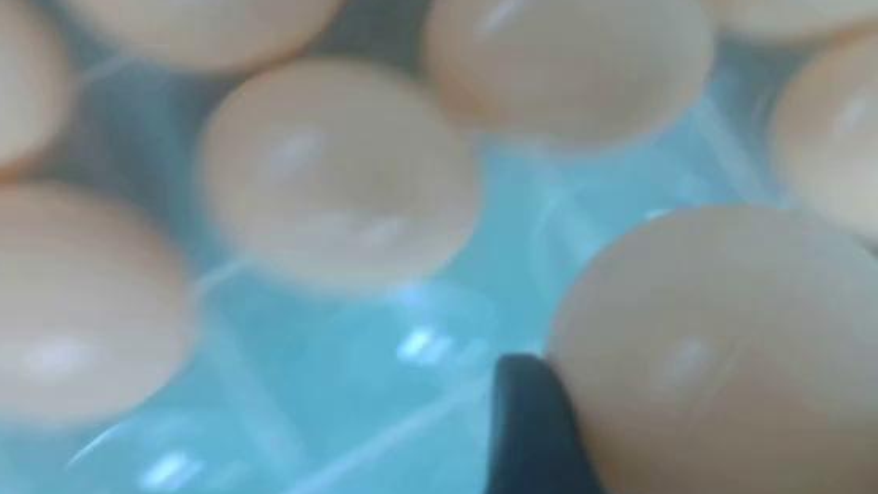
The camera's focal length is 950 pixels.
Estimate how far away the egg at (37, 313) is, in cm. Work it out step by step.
Physical size ~ 4.1 cm
Edges: (27, 185), (47, 425)
Size in pixels = sqrt((47 - 27)**2 + (425 - 185)**2) = 241 px
Distance from the camera = focal length * physical size / size in pixels = 950 * 4.1 / 241 = 16.2 cm
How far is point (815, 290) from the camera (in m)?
0.10
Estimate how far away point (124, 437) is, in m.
0.20
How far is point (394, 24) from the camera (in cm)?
20.5
